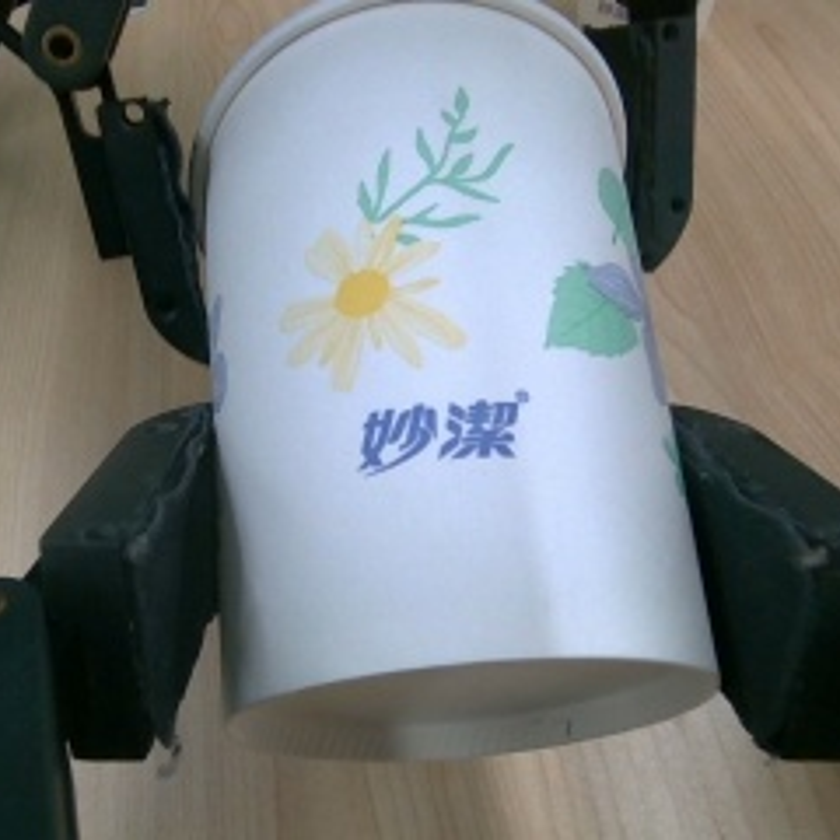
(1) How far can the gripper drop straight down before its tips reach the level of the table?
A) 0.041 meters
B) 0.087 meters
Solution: B
